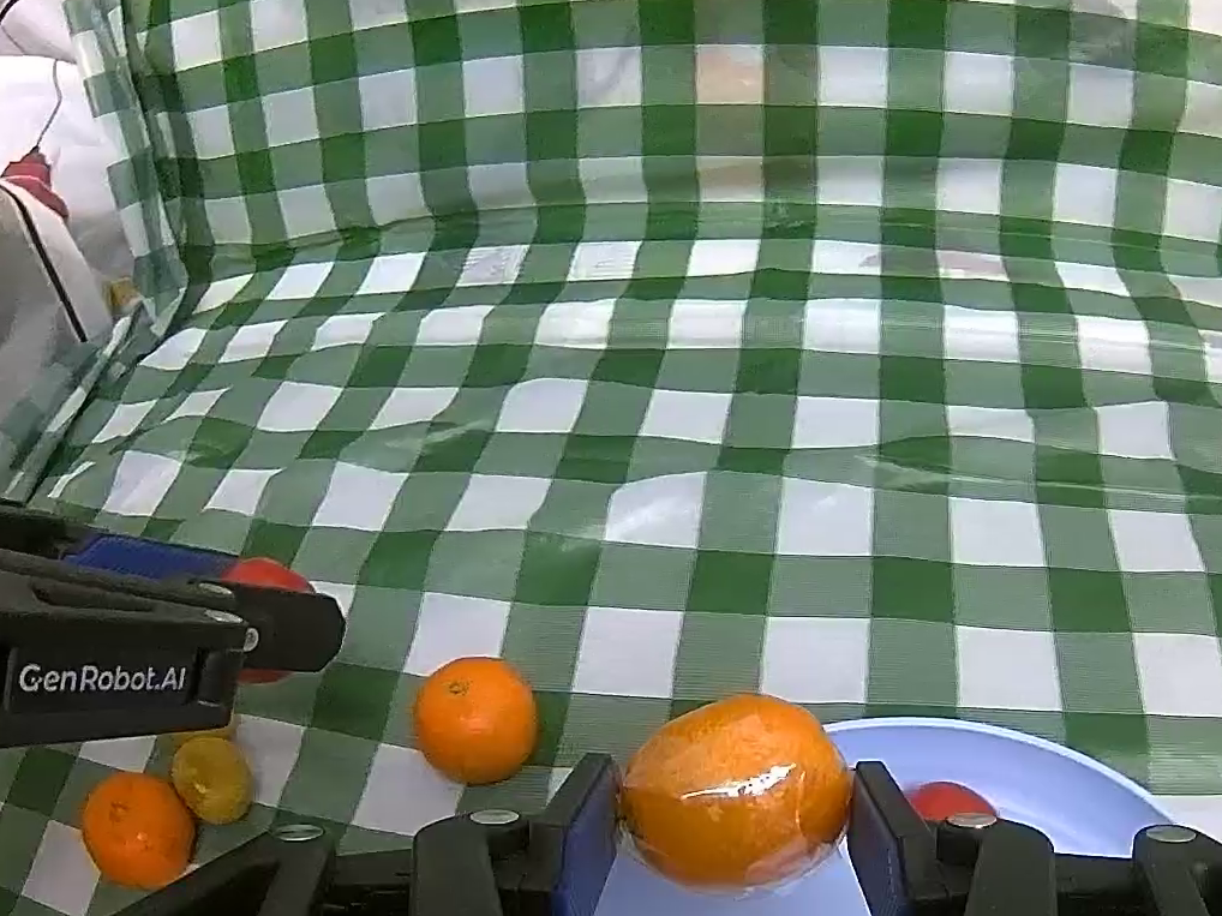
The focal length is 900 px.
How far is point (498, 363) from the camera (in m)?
0.396
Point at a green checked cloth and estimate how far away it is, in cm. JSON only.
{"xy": [1079, 253], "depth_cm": 42.8}
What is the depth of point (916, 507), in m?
0.325
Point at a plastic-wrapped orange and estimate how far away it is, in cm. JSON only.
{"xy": [740, 790], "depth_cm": 13.1}
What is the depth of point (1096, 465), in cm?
33.3
